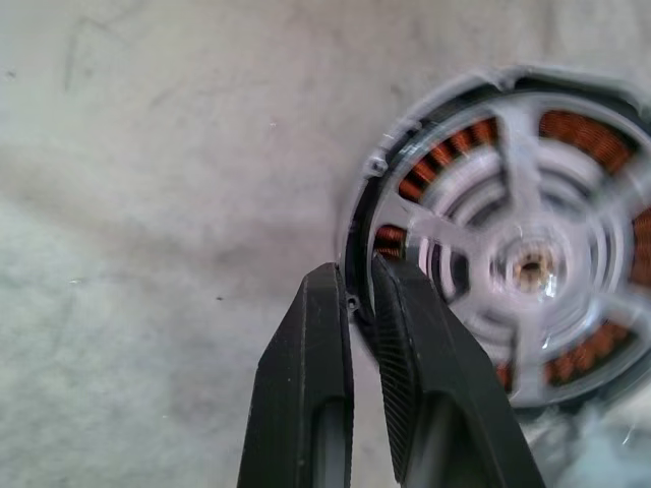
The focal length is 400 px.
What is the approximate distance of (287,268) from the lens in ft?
0.370

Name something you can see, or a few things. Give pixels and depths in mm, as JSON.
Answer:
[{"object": "spoked rotor", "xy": [529, 264], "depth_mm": 101}]

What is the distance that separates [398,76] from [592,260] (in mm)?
73

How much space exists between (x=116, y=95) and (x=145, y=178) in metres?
0.023

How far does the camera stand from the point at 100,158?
0.104 m

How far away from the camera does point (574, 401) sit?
0.104 m

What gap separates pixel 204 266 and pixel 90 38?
0.067 m

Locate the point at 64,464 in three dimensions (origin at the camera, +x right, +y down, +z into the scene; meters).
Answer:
(-0.067, 0.057, 0.103)

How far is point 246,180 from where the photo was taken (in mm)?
111

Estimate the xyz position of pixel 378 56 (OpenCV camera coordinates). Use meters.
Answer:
(0.017, -0.056, 0.117)

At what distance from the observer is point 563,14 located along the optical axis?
0.443 feet

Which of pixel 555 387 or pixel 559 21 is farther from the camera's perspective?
pixel 559 21

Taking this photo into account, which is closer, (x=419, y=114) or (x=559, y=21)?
(x=419, y=114)

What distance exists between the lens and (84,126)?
0.338 ft

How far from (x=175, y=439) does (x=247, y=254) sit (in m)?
0.054

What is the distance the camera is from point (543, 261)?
100 millimetres

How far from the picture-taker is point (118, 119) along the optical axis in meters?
0.105
